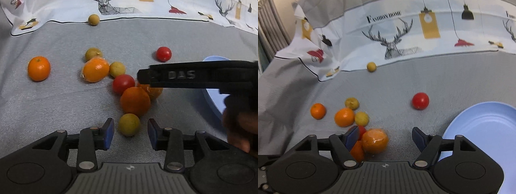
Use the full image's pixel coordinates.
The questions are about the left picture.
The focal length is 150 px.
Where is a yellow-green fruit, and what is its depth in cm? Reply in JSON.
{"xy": [129, 124], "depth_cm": 17.0}
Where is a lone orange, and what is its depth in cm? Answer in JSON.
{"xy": [39, 68], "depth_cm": 18.6}
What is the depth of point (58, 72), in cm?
22.1
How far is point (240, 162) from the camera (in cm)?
5.1
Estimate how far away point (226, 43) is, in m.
0.412
